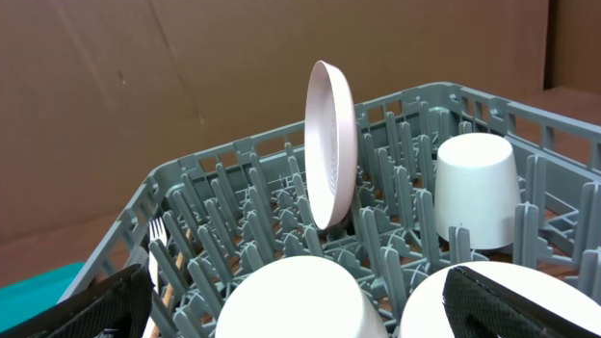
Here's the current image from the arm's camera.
Query: Roughly how far is pixel <167, 27> from pixel <392, 213> in the actual scene, in inches?
Result: 18.2 inches.
Query: Find the distance between pixel <314, 161> and pixel <378, 255>. I need it in inches.
Result: 6.5 inches.
Query: Say the depth of pixel <327, 83>. I need it in inches.
Result: 13.3 inches.
Query: I want the one farther from the camera, pixel <53, 256> or pixel <392, 213>.
Result: Pixel <53, 256>.
Query: What's nearer the camera in this picture, pixel <167, 27> or pixel <378, 255>?
Result: Pixel <378, 255>.
Query: How far off is pixel <314, 161> from whoever took this picture, in inches?
Result: 16.2 inches.
